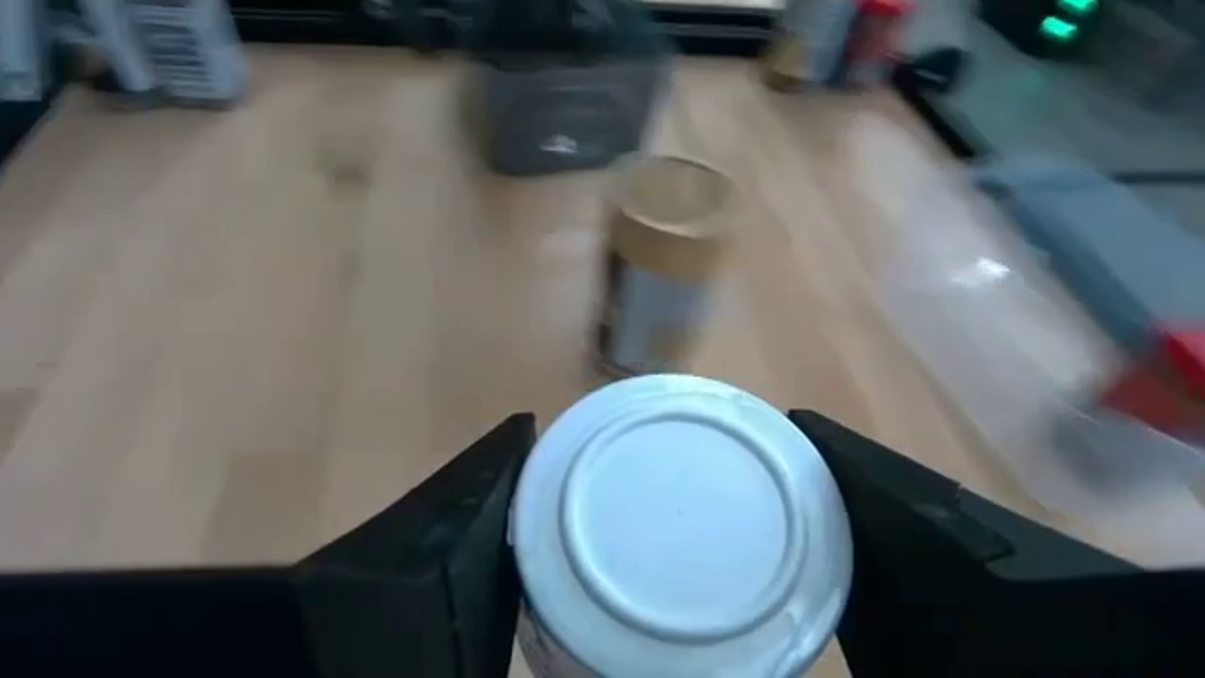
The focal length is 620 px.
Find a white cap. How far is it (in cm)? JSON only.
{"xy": [684, 548], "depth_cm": 8.0}
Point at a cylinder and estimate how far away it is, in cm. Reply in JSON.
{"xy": [674, 194], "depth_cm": 27.3}
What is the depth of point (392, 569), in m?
0.058
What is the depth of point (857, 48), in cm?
54.7
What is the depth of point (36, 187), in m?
0.393
